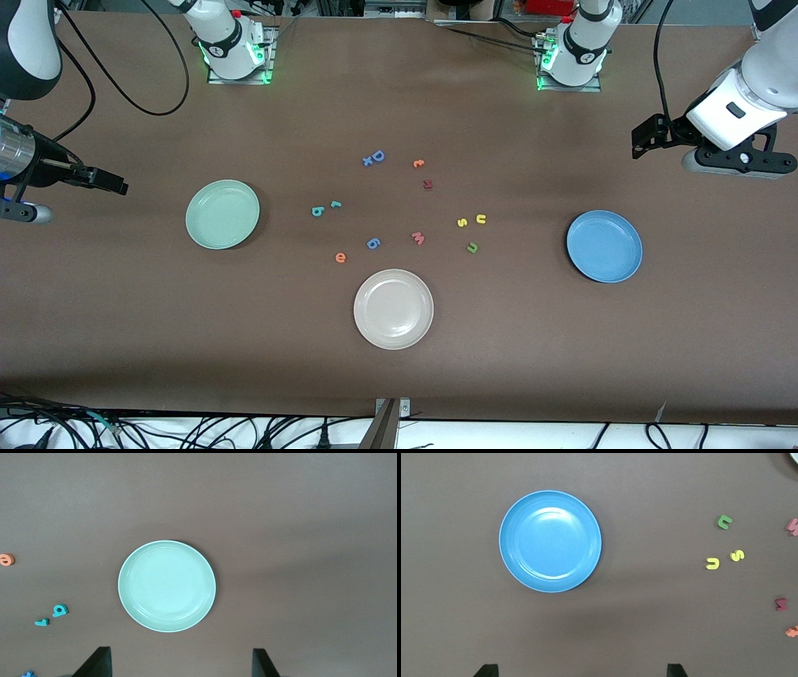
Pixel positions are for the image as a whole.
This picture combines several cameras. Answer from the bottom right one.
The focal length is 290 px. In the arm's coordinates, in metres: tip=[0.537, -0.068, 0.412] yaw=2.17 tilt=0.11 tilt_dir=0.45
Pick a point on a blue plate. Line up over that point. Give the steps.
Blue plate: at (549, 540)
Spot straight below the gripper: (599, 554)
Gap right in the image ≈ -0.099 m
Gap up in the image ≈ 0.027 m
Image right, in the arm's axes = (cos(yaw), sin(yaw)) = (cos(2.17), sin(2.17)) = (-0.564, 0.826)
Image up, in the arm's axes = (-sin(yaw), cos(yaw)) = (-0.826, -0.564)
Move = gap right × image right + gap up × image up = -0.099 × (-0.564, 0.826) + 0.027 × (-0.826, -0.564) = (0.034, -0.097) m
New position = tip + move = (0.537, -0.068) + (0.034, -0.097) = (0.571, -0.165) m
Length of the move = √(0.034² + (-0.097)²) = 0.103 m
Lined up before moving (within 0.02 m)? 0.103 ≥ 0.02, so no
